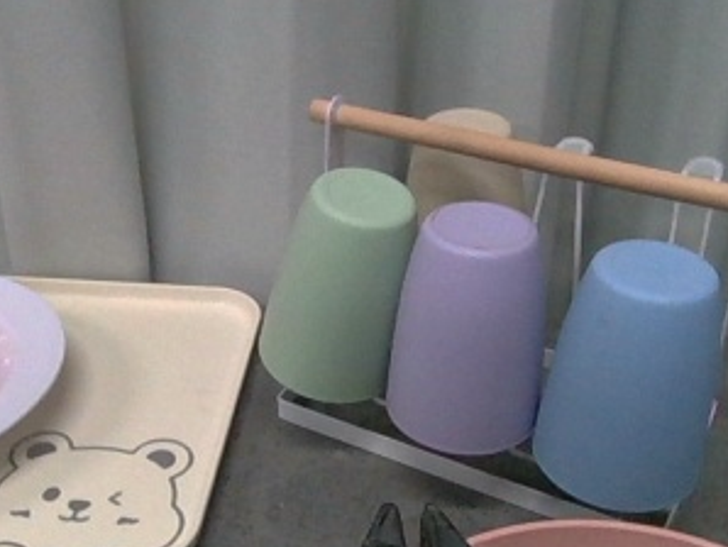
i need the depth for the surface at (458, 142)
538 mm
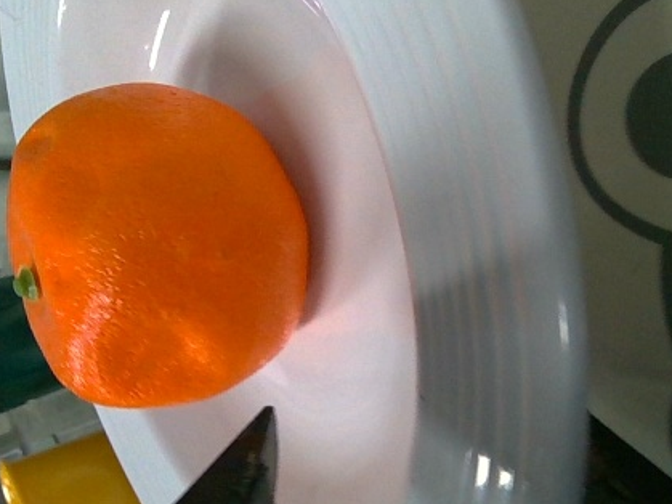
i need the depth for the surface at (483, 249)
79 mm
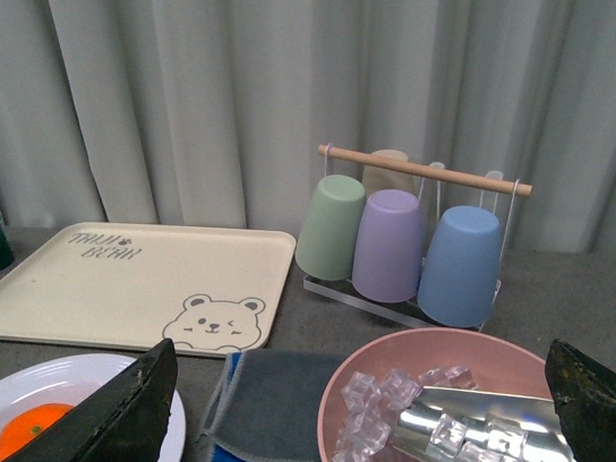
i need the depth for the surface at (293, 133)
638 mm
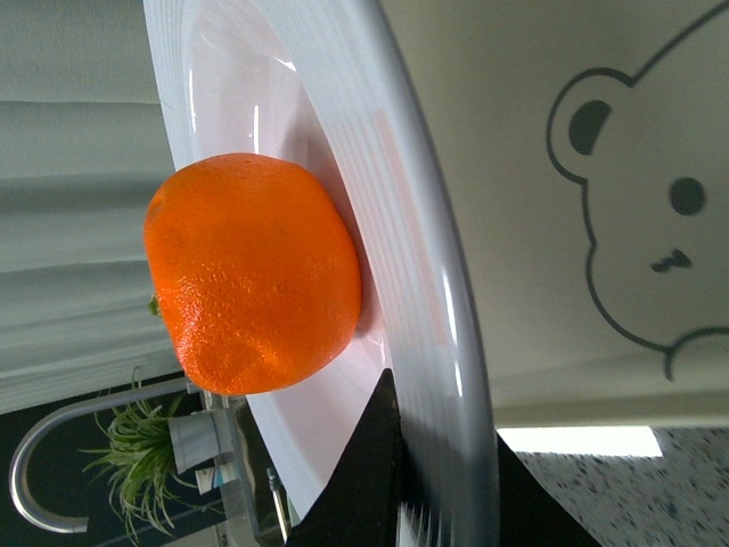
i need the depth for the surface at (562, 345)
165 mm
